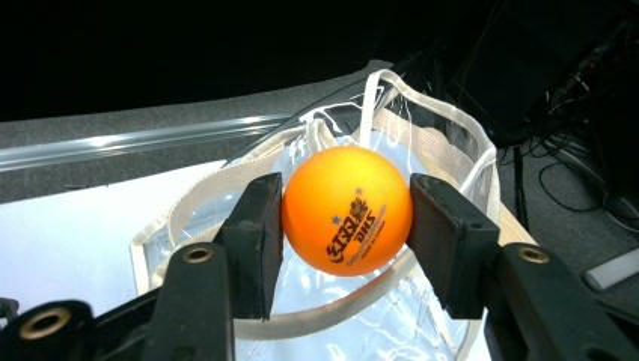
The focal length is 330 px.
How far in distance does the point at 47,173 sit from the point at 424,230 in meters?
1.277

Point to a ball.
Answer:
(347, 209)

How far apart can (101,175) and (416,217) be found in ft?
3.953

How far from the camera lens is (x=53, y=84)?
98.3 cm

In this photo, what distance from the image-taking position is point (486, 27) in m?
1.245

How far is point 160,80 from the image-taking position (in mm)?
1129

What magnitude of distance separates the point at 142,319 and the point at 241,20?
3.938 ft

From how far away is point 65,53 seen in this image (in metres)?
0.930

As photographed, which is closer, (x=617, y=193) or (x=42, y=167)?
(x=42, y=167)

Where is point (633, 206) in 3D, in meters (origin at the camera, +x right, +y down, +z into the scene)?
(1.375, 0.117, 1.423)

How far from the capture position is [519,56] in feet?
4.342

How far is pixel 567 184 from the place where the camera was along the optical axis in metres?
1.471

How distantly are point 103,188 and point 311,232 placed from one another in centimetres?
33.5

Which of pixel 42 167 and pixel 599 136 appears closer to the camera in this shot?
pixel 42 167

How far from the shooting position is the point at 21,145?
1042mm

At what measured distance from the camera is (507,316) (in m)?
0.065

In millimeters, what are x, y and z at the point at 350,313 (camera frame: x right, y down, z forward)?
(10, 42, 103)

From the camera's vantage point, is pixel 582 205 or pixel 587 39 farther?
pixel 582 205
